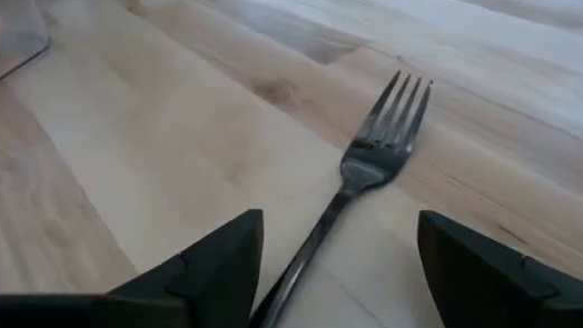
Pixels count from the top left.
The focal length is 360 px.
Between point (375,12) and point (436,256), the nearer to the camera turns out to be point (436,256).
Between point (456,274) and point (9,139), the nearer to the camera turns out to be point (456,274).
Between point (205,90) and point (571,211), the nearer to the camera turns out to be point (571,211).
